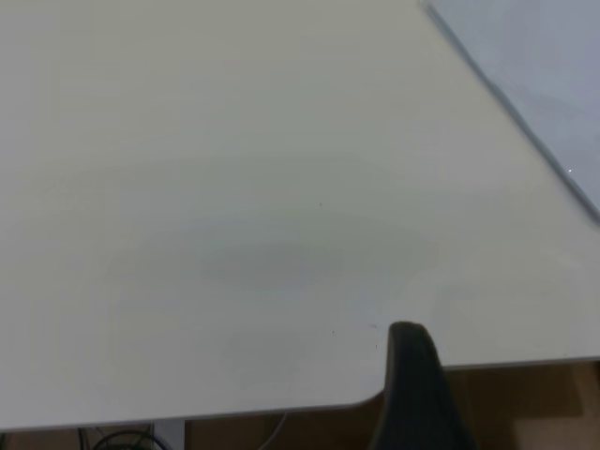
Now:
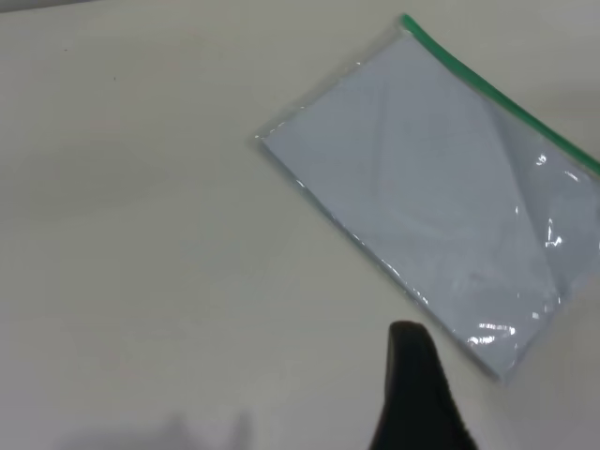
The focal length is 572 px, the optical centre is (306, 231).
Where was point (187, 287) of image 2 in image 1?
[332, 91]
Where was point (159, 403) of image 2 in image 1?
[295, 164]
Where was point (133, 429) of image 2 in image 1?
[272, 176]
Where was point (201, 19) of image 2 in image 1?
out of view
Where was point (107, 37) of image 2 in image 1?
out of view
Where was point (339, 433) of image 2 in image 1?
[440, 219]
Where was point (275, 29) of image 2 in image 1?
out of view
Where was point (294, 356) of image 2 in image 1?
[411, 156]
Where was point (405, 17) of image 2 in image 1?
out of view
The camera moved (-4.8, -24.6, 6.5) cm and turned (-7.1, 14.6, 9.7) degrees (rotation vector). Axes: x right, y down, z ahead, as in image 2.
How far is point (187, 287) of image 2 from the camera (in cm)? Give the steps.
Same point in image 1: (332, 91)
Lens distortion: small
Corrected for the turn = (332, 91) rotated by (7.1, -14.6, -9.7) degrees = (151, 18)
Parallax in y = 18 - 287 = -269 px
Pixels from centre = 18 - 231 = -213 px
Depth = (focal length * move down - pixels from centre * move ahead) / parallax = (572 * (-24.6) - (-213) * 6.5) / (-269) = (-14071.2 - (-1384.5)) / (-269) = -12686.7 / (-269) = 47.2 cm
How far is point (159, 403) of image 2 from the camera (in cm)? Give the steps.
Same point in image 1: (295, 164)
Lens distortion: small
Corrected for the turn = (295, 164) rotated by (7.1, -14.6, -9.7) degrees = (125, 102)
Parallax in y = 102 - 403 = -301 px
Pixels from centre = 102 - 231 = -129 px
Depth = (focal length * move down - pixels from centre * move ahead) / parallax = (572 * (-24.6) - (-129) * 6.5) / (-301) = (-14071.2 - (-838.5)) / (-301) = -13232.7 / (-301) = 44.0 cm
